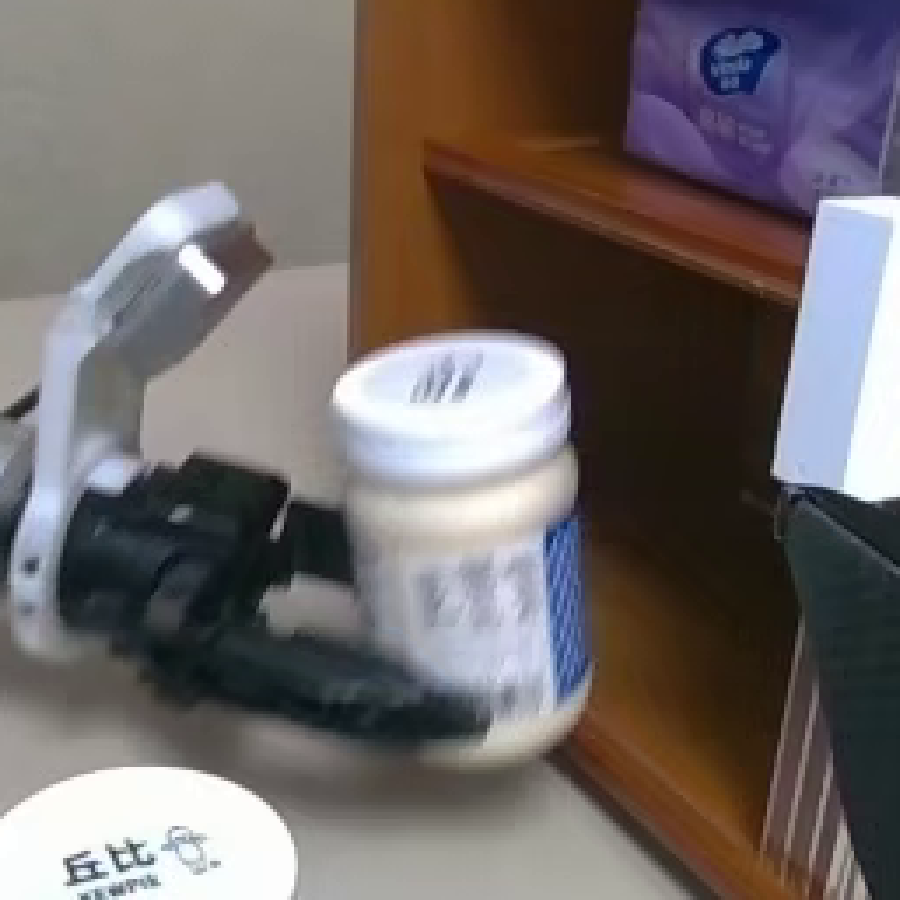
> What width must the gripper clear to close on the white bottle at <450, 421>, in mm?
51 millimeters
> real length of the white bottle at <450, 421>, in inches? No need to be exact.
4 inches
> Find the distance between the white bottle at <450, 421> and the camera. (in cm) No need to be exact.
30 centimeters
